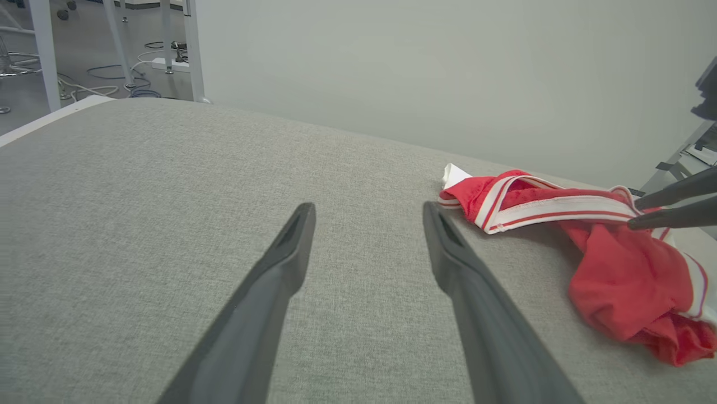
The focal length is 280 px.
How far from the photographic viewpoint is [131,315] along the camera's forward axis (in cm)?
16.1

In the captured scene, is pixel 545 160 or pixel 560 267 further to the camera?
pixel 545 160

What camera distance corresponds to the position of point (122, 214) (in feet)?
0.703

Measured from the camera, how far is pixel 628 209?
0.811 feet

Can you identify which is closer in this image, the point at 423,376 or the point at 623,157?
the point at 423,376

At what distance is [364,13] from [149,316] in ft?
1.914

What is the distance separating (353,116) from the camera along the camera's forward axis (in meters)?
0.663

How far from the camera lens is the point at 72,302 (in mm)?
159

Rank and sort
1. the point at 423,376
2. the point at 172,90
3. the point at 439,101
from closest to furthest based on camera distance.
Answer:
the point at 423,376
the point at 439,101
the point at 172,90

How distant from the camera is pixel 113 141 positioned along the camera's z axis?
288mm

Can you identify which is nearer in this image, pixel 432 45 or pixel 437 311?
pixel 437 311

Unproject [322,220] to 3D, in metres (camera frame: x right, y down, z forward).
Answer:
(-0.032, 0.026, 0.253)

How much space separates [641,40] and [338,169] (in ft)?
2.203

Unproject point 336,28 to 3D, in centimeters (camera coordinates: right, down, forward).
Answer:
(-4.3, -33.3, 55.4)

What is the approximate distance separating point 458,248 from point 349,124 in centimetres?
62.4

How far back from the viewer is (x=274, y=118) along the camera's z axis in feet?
1.383

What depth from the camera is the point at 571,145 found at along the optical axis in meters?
0.654

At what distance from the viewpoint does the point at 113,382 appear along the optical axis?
13.6cm

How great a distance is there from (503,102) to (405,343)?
23.67 inches

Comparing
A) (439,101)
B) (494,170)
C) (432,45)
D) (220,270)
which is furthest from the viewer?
(439,101)

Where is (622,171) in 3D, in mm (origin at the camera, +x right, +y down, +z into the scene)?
(687, -54, 684)

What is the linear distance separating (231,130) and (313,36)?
13.13 inches

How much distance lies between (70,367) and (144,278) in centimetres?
5.7
